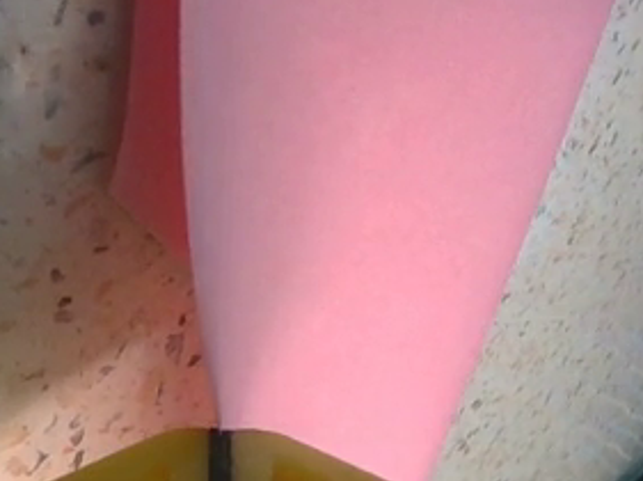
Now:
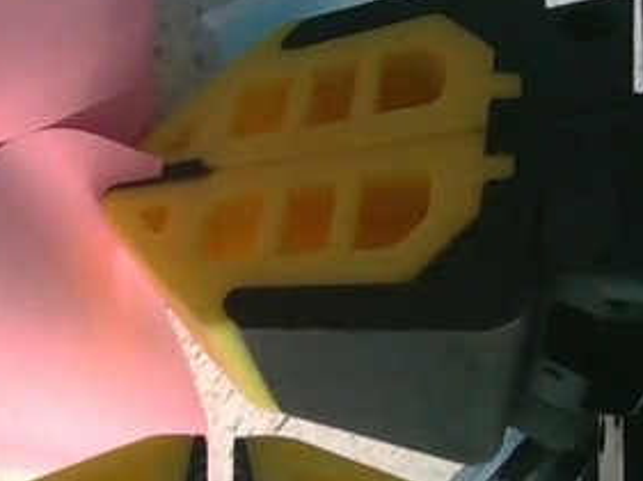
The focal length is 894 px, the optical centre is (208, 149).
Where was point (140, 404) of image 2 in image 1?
[410, 424]
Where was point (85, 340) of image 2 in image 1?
[418, 343]
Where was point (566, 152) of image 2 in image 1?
out of view
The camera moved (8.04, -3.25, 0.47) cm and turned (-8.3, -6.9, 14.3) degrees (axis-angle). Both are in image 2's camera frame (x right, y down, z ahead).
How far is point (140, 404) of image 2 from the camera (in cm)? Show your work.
Match in image 1: (410, 424)
Lens distortion: small
Corrected for the turn = (410, 424) rotated by (8.3, 6.9, -14.3) degrees = (565, 225)
Shift in x = 565 - 140 = 425 px
Pixels from centre = 565 - 208 = 357 px
Depth = (focal length · move right - pixels from centre · move ahead) / shift = (894 · 8.04 - 357 · 0.47) / 425 = (7187.76 - 167.79) / 425 = 7019.97 / 425 = 16.5 cm
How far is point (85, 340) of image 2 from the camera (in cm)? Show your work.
Match in image 1: (418, 343)
Lens distortion: small
Corrected for the turn = (418, 343) rotated by (8.3, 6.9, -14.3) degrees = (557, 144)
Shift in x = 557 - 85 = 472 px
Pixels from centre = 557 - 208 = 349 px
Depth = (focal length · move right - pixels from centre · move ahead) / shift = (894 · 8.04 - 349 · 0.47) / 472 = (7187.76 - 164.03) / 472 = 7023.73 / 472 = 14.9 cm
